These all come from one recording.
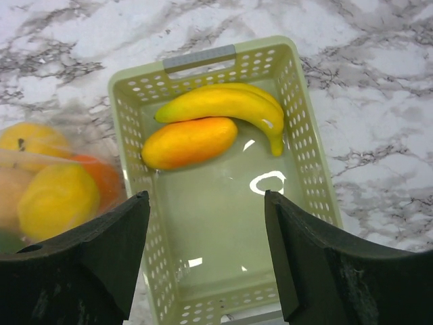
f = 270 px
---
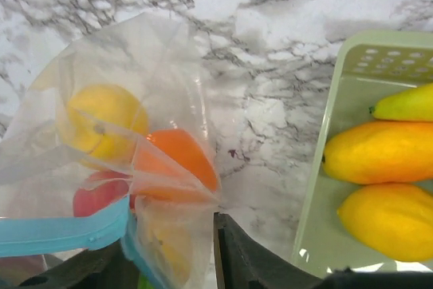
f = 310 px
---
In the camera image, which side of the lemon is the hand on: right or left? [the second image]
Left
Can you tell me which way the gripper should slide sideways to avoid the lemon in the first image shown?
Right
